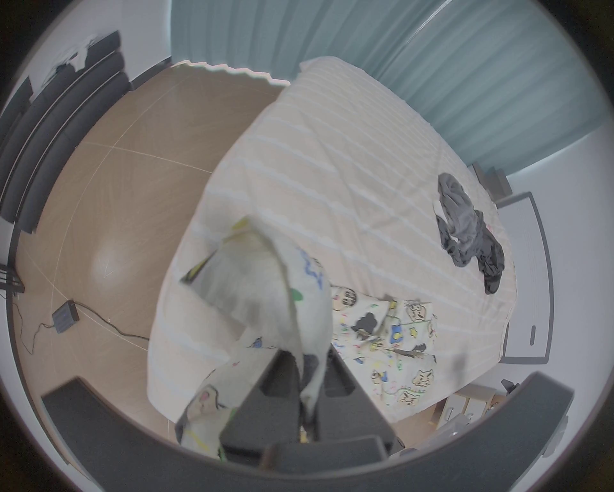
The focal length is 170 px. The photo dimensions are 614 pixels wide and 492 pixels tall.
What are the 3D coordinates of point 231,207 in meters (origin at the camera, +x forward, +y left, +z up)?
(0.250, 0.122, 0.063)

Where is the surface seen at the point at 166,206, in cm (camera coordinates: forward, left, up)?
(56.9, 60.3, 17.1)

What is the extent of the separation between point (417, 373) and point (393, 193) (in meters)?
0.423

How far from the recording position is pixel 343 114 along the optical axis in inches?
16.56

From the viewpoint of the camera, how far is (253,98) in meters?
0.893

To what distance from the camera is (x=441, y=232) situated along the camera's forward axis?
1.467ft

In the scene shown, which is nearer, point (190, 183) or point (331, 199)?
point (331, 199)

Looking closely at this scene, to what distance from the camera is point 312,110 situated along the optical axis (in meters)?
0.380

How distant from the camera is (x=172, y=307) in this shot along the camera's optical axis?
0.616 feet

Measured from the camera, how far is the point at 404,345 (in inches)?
9.97

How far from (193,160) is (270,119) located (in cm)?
57.7

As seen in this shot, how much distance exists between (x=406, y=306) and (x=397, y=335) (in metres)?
0.067

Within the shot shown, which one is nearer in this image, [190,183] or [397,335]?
[397,335]

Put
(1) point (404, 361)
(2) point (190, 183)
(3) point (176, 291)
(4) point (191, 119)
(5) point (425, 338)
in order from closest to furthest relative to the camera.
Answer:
(3) point (176, 291)
(1) point (404, 361)
(5) point (425, 338)
(2) point (190, 183)
(4) point (191, 119)

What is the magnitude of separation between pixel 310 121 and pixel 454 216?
1.710ft

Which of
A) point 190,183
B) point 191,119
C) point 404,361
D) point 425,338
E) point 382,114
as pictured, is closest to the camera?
point 404,361

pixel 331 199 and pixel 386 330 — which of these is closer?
pixel 386 330

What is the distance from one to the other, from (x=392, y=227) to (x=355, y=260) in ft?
0.476

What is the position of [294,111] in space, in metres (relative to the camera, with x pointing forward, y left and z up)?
(0.354, 0.031, 0.344)

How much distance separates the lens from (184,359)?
0.173 meters

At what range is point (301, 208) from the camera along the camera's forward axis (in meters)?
0.292

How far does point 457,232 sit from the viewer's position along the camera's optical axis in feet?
1.368

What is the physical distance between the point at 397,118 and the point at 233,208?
0.803 metres
